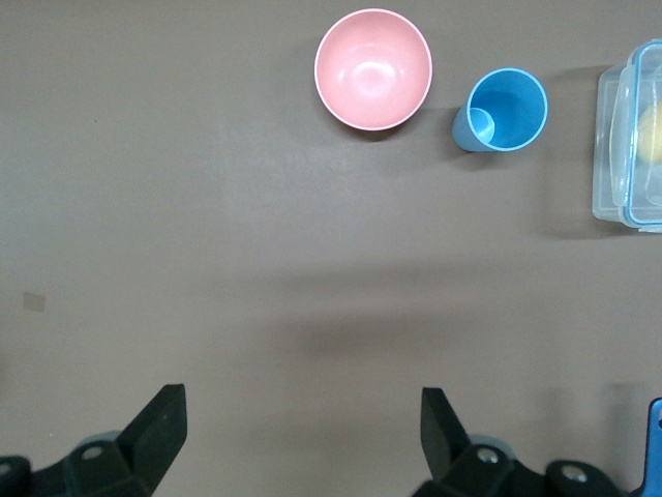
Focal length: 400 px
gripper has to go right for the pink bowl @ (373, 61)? yes
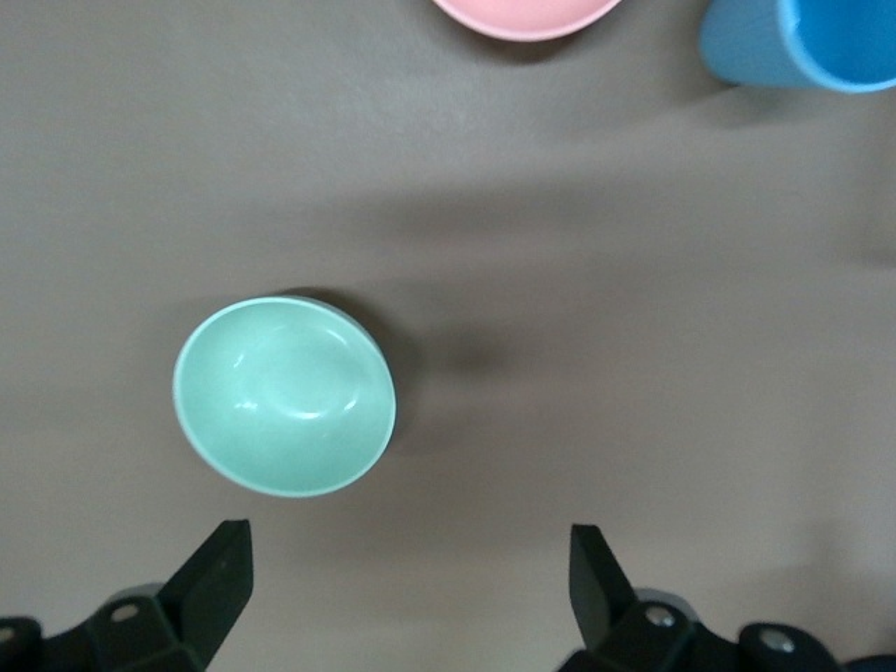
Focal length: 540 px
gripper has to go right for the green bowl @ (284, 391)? no
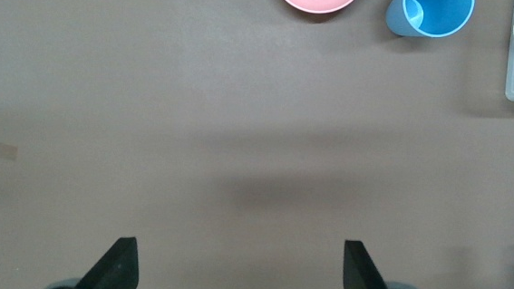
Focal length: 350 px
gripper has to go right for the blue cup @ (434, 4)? yes
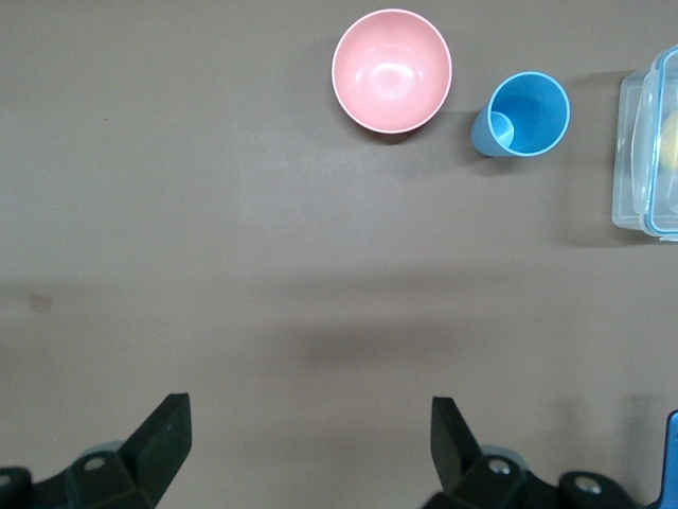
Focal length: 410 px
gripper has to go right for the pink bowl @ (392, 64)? yes
